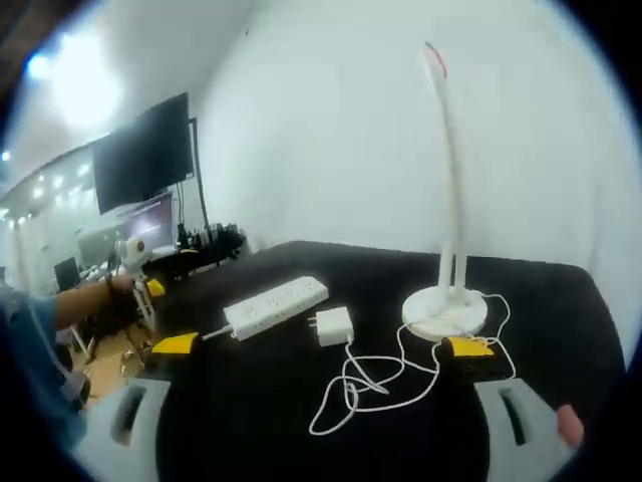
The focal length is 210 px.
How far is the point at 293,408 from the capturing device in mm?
182

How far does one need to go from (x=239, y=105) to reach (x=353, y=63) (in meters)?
0.974

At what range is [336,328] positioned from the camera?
0.932ft

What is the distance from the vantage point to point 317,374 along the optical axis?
9.20 inches

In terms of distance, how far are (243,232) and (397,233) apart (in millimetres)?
1258

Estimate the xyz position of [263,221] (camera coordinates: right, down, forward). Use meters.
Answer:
(-0.366, -0.133, 1.272)

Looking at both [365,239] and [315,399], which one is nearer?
[315,399]

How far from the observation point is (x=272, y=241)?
49.43 inches

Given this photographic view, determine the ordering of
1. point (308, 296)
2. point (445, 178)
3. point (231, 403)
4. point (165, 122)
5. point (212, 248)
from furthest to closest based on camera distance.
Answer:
point (212, 248) → point (165, 122) → point (308, 296) → point (445, 178) → point (231, 403)

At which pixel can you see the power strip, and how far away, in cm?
[275,305], 37.2 cm

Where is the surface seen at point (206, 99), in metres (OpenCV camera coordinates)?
(-1.272, -1.561, 1.668)

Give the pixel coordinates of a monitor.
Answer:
(142, 156)

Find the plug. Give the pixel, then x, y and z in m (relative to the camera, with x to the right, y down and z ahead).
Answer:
(332, 326), at (0.014, 0.121, 0.289)

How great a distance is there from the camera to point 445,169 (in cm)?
24.0

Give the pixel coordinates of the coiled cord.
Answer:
[376, 387]

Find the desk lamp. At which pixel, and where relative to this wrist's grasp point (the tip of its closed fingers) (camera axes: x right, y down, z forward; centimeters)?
[450, 183], offset (16.1, -13.6, 11.3)

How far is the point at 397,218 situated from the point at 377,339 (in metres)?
0.449

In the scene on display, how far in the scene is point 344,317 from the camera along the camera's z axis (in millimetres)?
306

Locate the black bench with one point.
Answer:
[562, 301]

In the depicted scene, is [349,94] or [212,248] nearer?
[349,94]

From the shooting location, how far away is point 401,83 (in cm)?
46.9

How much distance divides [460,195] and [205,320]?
52.2 cm

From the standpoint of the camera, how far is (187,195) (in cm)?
222.6
